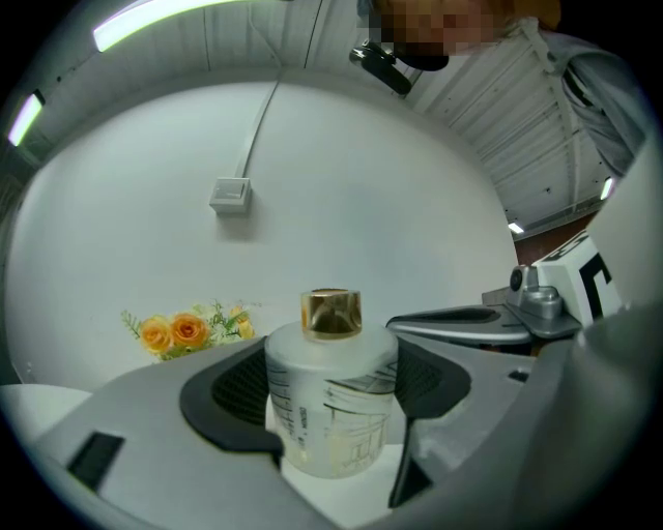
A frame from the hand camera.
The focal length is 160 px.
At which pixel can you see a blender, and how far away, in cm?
No blender in view
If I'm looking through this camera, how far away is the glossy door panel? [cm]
Not in the image
